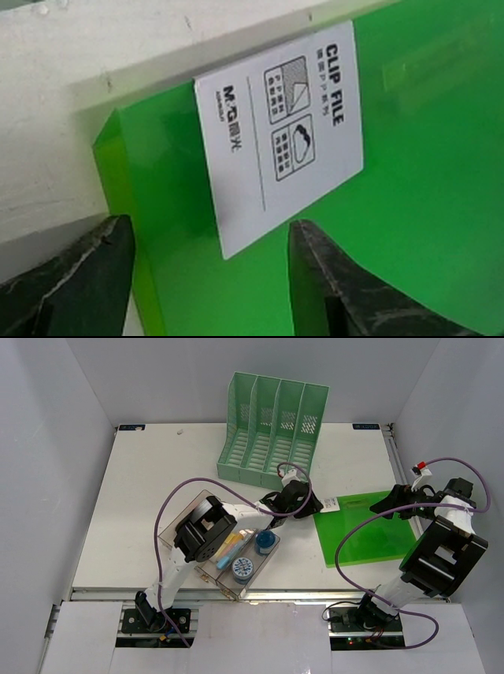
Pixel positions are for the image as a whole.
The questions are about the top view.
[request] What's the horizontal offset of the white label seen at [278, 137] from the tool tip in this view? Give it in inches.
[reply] Should be 0.8 in to the right.
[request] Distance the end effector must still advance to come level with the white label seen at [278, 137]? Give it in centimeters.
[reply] I'd say 3.4 cm.
